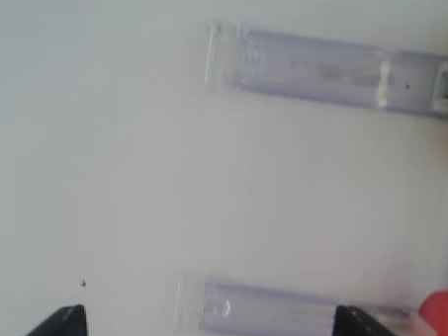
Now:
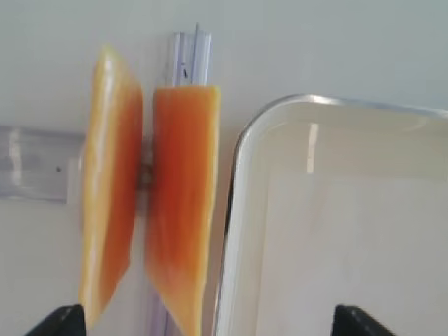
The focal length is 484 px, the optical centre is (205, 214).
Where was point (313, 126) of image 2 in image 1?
out of view
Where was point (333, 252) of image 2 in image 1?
out of view
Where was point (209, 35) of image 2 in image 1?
out of view
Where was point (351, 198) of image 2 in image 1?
out of view
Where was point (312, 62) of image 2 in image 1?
out of view
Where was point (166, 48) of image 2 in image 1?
out of view
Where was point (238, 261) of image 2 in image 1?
out of view
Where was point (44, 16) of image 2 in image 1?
out of view
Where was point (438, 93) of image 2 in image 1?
out of view
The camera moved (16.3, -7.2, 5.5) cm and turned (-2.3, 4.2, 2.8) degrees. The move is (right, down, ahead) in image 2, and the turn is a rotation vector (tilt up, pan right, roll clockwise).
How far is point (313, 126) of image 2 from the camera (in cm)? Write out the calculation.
In image 1: out of view, so can't triangulate
Depth by eye ≈ 24.0 cm
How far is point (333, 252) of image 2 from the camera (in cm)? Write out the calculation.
In image 1: out of view, so can't triangulate
Depth by eye ≈ 25.2 cm
